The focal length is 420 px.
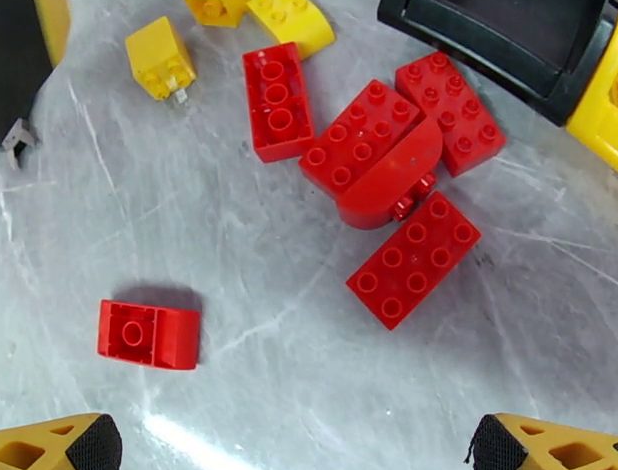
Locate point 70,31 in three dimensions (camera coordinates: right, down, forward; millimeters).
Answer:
(-208, -180, 292)

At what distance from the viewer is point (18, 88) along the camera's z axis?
0.105 metres

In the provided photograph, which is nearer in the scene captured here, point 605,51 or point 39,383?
point 605,51

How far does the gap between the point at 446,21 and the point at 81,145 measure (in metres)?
0.248

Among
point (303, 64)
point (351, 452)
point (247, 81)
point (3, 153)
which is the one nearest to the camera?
point (351, 452)

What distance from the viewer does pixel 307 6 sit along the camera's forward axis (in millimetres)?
229

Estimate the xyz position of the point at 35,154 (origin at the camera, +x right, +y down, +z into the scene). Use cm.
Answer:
(-21.0, -6.2, 26.8)

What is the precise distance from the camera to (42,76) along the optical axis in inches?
4.50

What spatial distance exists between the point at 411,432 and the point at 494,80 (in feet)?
0.614

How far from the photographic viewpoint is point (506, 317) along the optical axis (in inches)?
7.75

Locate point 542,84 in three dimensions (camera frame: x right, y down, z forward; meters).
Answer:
(0.120, -0.076, 0.180)

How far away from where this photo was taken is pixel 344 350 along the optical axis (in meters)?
0.207

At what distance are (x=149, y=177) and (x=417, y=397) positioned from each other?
19.8 centimetres

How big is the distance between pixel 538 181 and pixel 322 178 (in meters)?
0.121

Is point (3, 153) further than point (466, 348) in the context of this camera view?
Yes

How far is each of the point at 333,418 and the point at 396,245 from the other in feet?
0.304

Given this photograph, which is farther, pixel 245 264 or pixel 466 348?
pixel 245 264

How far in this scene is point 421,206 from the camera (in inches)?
7.72

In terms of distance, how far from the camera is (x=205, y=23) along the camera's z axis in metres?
0.261

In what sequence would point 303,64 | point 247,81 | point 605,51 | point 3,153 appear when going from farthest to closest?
point 3,153, point 303,64, point 247,81, point 605,51

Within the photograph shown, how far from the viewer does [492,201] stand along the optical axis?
8.25 inches

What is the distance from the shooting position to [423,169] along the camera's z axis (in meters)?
0.186

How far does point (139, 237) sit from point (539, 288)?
228 mm
